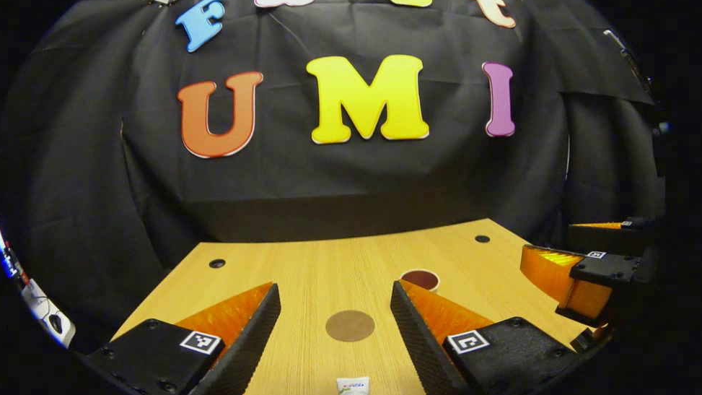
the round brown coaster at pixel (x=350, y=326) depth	34.8 cm.
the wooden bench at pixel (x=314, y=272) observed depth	52.0 cm.
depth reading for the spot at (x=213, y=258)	54.1 cm.
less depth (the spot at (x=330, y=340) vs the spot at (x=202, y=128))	The spot at (x=330, y=340).
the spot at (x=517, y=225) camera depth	82.5 cm.
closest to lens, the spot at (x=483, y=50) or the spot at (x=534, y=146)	The spot at (x=483, y=50).
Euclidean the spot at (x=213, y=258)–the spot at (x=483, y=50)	117.3 cm.
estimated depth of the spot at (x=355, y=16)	51.4 cm.
